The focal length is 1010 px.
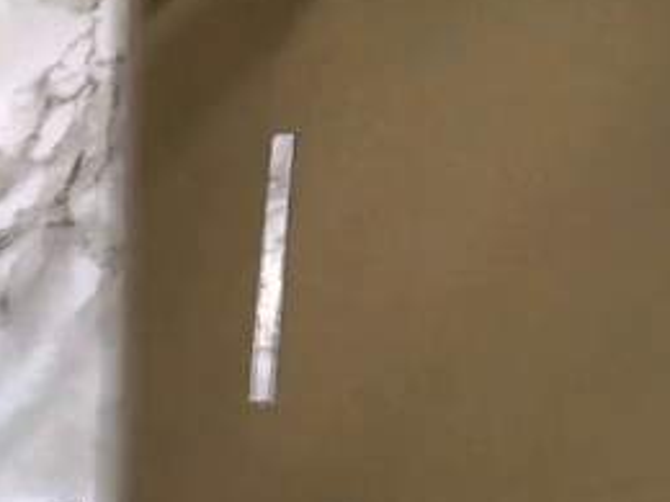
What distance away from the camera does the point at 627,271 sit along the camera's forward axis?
0.682 feet

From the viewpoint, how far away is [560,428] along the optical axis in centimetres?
21.1

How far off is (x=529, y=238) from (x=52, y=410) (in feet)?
0.607

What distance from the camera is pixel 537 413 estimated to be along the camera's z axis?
0.207 metres

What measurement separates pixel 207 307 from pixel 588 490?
0.103 meters

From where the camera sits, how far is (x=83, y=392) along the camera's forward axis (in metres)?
0.322

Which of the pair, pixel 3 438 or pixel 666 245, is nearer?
pixel 666 245

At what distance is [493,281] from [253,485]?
5.9 centimetres

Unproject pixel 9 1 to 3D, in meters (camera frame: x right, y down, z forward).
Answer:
(-0.115, -0.087, 0.361)

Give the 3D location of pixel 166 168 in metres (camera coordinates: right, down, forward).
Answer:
(-0.026, -0.012, 0.157)

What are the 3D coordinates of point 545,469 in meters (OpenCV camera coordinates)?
(0.044, 0.046, 0.213)

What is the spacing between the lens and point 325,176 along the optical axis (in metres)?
0.174

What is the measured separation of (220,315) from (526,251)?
6.2 cm

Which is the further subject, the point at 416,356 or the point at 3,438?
the point at 3,438

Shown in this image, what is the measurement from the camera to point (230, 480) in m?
0.178

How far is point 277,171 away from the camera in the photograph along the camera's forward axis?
16.9 cm

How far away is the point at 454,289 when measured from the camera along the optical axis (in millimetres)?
191

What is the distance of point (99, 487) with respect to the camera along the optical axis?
0.313 meters

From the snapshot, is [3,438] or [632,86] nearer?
[632,86]

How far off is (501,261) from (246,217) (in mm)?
53

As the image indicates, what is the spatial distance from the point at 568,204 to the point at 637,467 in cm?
6.6
